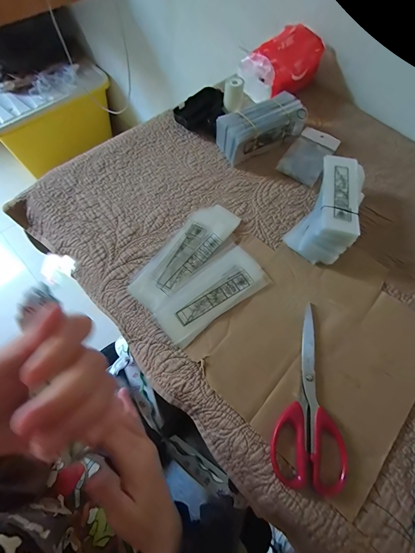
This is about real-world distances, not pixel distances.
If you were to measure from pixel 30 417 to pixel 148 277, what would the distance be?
24.0cm

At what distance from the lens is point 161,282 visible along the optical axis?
358 mm

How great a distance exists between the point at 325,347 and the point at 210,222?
0.765 feet

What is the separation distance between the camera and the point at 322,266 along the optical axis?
1.279ft

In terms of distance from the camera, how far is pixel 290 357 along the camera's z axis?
0.33 meters

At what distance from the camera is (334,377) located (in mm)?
326

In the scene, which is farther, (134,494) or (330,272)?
(330,272)

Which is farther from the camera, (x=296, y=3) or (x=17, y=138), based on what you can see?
(x=17, y=138)

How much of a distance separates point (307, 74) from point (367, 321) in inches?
18.97

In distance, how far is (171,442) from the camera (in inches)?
15.36

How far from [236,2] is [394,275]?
76.7cm

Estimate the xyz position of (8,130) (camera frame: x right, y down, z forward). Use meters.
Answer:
(-0.819, -0.601, 1.110)

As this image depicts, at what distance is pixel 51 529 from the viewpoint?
0.817ft

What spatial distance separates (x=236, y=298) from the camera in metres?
0.36

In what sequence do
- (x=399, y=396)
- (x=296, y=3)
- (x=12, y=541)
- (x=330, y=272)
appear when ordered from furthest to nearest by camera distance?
1. (x=296, y=3)
2. (x=330, y=272)
3. (x=399, y=396)
4. (x=12, y=541)

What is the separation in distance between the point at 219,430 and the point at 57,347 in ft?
0.77

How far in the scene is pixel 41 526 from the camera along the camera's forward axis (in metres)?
0.24

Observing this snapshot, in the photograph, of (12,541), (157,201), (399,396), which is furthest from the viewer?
(157,201)

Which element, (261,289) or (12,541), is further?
(261,289)

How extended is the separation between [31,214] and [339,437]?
1.686 ft

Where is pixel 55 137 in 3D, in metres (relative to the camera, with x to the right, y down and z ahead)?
(-0.707, -0.649, 1.256)

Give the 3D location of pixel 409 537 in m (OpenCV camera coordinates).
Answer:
(0.196, 0.253, 0.261)

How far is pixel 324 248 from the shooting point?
37.2cm
